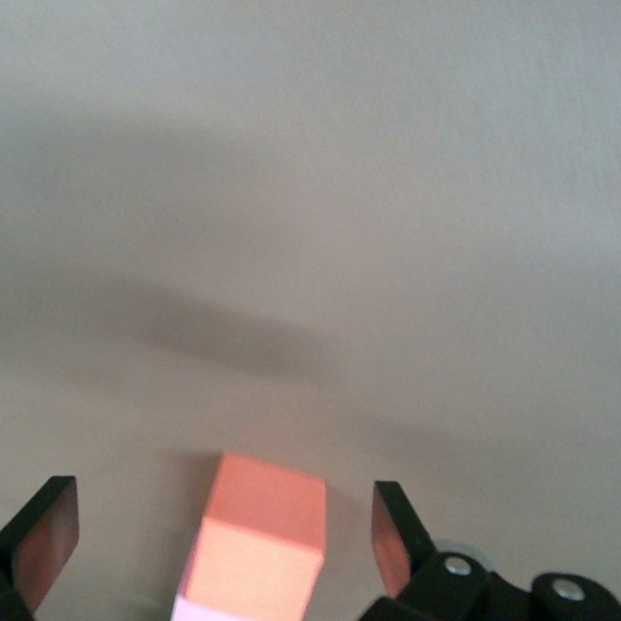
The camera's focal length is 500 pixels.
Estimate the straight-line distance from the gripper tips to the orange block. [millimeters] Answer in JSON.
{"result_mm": 88}
